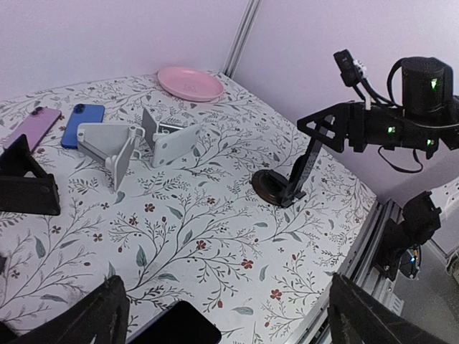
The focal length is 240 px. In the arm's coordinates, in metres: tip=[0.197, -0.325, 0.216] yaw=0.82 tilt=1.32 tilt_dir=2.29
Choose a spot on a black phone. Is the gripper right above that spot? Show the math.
Black phone: at (181, 325)
Spot straight below the gripper: below the image
Gap right in the image ≈ 0.016 m
Gap up in the image ≈ 0.026 m
Image right, in the arm's axes = (cos(yaw), sin(yaw)) = (cos(0.82), sin(0.82)) = (0.682, 0.731)
Image up, in the arm's axes = (-sin(yaw), cos(yaw)) = (-0.731, 0.682)
Move = gap right × image right + gap up × image up = 0.016 × (0.682, 0.731) + 0.026 × (-0.731, 0.682) = (-0.008, 0.029) m
Target = tip + move = (0.197, -0.325) + (-0.008, 0.029) = (0.189, -0.296) m
Length of the move = √((-0.008)² + 0.029²) = 0.030 m
Lined up (within 0.02 m)? 0.030 ≥ 0.02, so no
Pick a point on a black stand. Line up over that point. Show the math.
Black stand: at (26, 195)
Spot straight below the gripper: below the image
Gap right in the image ≈ -0.217 m
Gap up in the image ≈ 0.124 m
Image right, in the arm's axes = (cos(yaw), sin(yaw)) = (cos(0.82), sin(0.82)) = (0.682, 0.731)
Image up, in the arm's axes = (-sin(yaw), cos(yaw)) = (-0.731, 0.682)
Move = gap right × image right + gap up × image up = -0.217 × (0.682, 0.731) + 0.124 × (-0.731, 0.682) = (-0.239, -0.074) m
Target = tip + move = (0.197, -0.325) + (-0.239, -0.074) = (-0.042, -0.399) m
Length of the move = √((-0.239)² + (-0.074)²) = 0.250 m
Lined up to begin with (within 0.02 m)? 0.250 ≥ 0.02, so no
